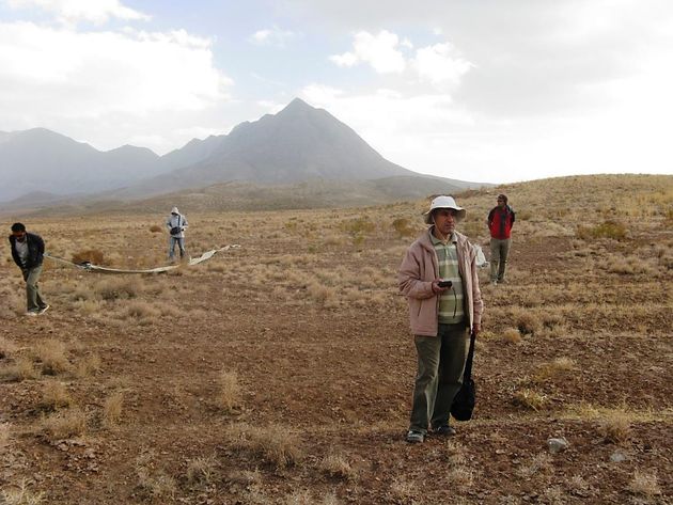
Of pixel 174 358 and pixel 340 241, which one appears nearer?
pixel 174 358

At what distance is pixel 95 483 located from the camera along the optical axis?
13.8 feet

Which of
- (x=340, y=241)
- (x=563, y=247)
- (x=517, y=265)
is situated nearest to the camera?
(x=517, y=265)

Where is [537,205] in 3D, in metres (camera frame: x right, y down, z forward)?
(13.31, -3.11, 32.69)

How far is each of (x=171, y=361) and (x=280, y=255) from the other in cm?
1138

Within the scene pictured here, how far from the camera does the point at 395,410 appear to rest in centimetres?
608

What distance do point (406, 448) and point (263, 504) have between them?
4.61ft

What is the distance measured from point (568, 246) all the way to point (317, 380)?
13.7 metres

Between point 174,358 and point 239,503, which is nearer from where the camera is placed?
point 239,503

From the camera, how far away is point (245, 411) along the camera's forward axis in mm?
5992

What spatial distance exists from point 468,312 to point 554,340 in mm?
4342

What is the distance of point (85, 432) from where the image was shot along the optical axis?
508 centimetres

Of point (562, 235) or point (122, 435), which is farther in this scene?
point (562, 235)

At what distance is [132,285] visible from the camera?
39.9 ft

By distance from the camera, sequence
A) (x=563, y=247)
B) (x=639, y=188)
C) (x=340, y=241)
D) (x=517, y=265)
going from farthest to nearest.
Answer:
1. (x=639, y=188)
2. (x=340, y=241)
3. (x=563, y=247)
4. (x=517, y=265)

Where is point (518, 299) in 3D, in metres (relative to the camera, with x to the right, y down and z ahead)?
(3.85, 0.99, 10.46)

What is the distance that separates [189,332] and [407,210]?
103ft

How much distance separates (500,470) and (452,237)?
2.02 m

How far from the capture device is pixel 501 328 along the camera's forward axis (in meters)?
8.70

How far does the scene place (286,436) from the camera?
15.0 feet

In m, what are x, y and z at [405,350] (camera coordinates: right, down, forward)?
(1.10, 1.57, 7.92)

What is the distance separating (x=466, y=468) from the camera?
409 centimetres

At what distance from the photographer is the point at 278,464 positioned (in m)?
4.30
